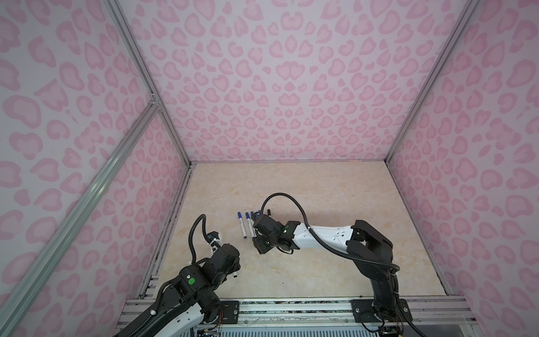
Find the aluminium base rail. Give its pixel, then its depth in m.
(319, 315), 0.745 m
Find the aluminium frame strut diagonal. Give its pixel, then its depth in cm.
(153, 107), 90.1 cm
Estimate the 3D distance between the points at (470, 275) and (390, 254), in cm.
51.4
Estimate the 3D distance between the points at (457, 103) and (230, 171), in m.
1.06
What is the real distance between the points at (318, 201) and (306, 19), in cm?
75.9
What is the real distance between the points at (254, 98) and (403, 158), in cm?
84.9
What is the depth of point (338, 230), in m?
0.55
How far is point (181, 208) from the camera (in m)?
1.05
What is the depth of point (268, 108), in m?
1.02
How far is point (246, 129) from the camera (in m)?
1.10
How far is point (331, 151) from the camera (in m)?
1.22
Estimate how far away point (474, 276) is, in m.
0.75
